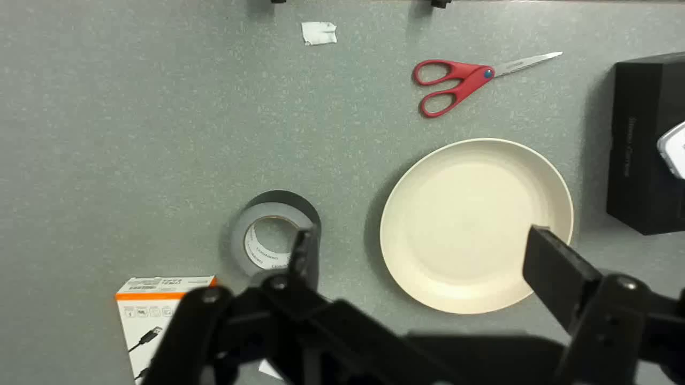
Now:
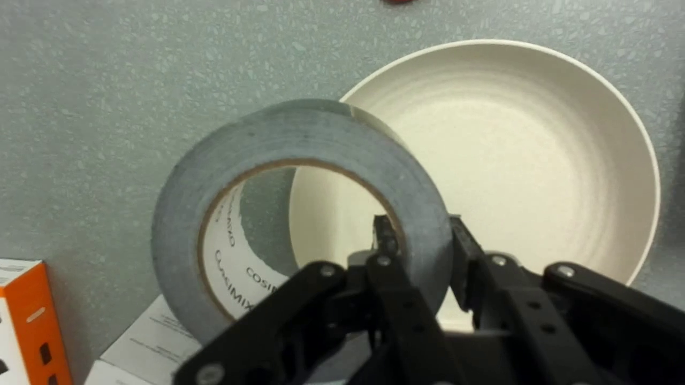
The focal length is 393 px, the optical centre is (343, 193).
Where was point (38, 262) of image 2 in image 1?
[212, 276]
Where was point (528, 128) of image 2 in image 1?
[503, 175]
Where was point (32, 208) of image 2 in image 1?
[210, 243]
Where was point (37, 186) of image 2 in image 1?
[216, 229]
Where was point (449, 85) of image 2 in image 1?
[460, 157]
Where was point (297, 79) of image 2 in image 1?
[376, 158]
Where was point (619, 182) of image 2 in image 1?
[553, 201]
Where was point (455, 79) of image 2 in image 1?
[464, 154]
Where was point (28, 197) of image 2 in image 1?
[209, 236]
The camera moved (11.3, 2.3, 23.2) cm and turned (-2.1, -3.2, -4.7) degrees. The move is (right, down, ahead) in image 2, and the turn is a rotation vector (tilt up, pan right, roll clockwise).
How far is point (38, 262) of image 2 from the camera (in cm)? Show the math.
Same point in image 1: (212, 276)
Lens distortion: small
Without the rotation = (212, 276) rotated by (2.1, 3.2, 4.7) degrees = (231, 250)
Shift in x = 231 - 38 = 193 px
Pixels from centre = 231 - 343 = -112 px
Depth = (focal length × move right - pixels from centre × move ahead) / shift = (393 × 11.3 - (-112) × 23.2) / 193 = (4440.9 - (-2598.4)) / 193 = 7039.3 / 193 = 36.5 cm
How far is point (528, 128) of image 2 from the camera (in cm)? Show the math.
Same point in image 1: (503, 175)
Lens distortion: small
Without the rotation = (503, 175) rotated by (2.1, 3.2, 4.7) degrees = (531, 174)
Shift in y = 174 - 128 = 46 px
Pixels from centre = 174 - 193 = -19 px
Depth = (focal length × move down - pixels from centre × move ahead) / shift = (393 × 2.3 - (-19) × 23.2) / 46 = (903.9 - (-440.8)) / 46 = 1344.7 / 46 = 29.2 cm
